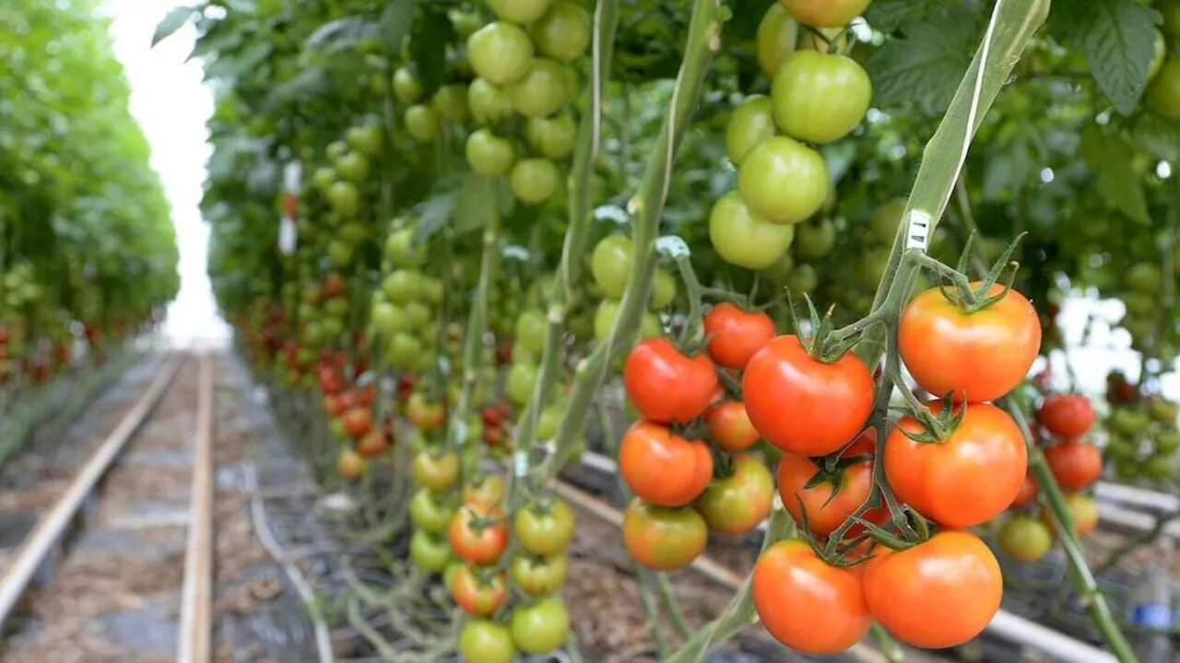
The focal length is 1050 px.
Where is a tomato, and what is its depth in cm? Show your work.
Location: (969, 345)
Edge pixels: (898, 345), (1040, 345)
Size in the image = 1040 − 898 = 142 px
Real size ≈ 6.7 cm
Depth = focal length × real size ÷ size in the image = 1050 × 6.7 ÷ 142 = 49.5 cm
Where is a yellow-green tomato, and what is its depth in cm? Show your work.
Location: (746, 233)
Edge pixels: (709, 212), (783, 254)
Size in the image = √((783 − 709)² + (254 − 212)²) = 85 px
Real size ≈ 5.8 cm
Depth = focal length × real size ÷ size in the image = 1050 × 5.8 ÷ 85 = 71.6 cm
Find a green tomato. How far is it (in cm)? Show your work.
Location: (820, 96)
Edge pixels: (773, 100), (871, 91)
Size in the image = √((871 − 773)² + (100 − 91)²) = 98 px
Real size ≈ 6.3 cm
Depth = focal length × real size ÷ size in the image = 1050 × 6.3 ÷ 98 = 67.5 cm
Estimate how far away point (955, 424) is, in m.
0.505
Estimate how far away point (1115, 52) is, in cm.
74.0
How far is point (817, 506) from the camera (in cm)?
56.9
